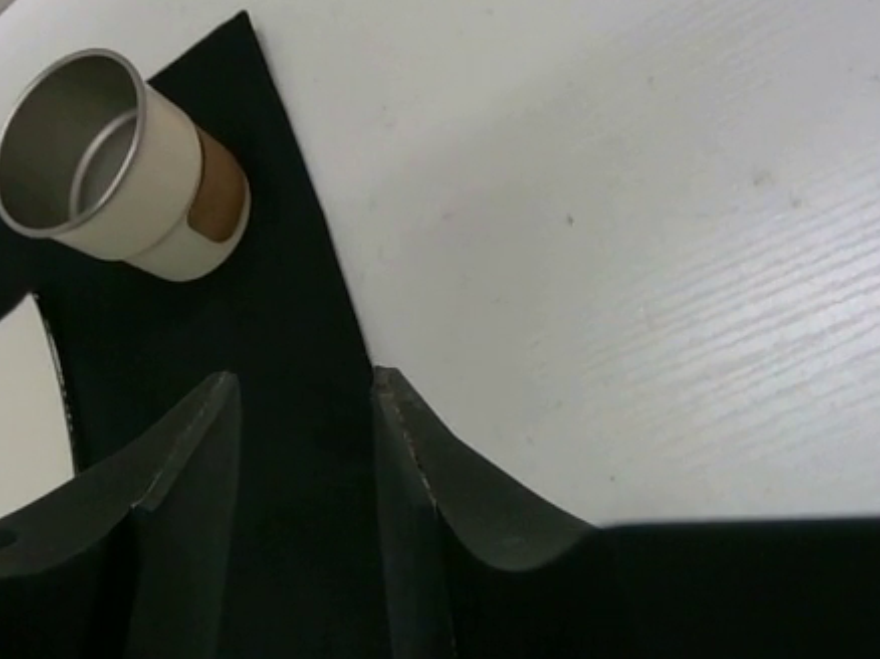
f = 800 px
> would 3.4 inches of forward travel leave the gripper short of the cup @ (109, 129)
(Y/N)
Y
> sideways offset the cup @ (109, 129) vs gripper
3.6 inches left, approximately.
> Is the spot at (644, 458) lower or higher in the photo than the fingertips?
In the photo, the spot at (644, 458) appears lower than the fingertips.
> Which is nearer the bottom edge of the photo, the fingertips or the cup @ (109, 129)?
The fingertips are closer to the bottom edge than the cup @ (109, 129).
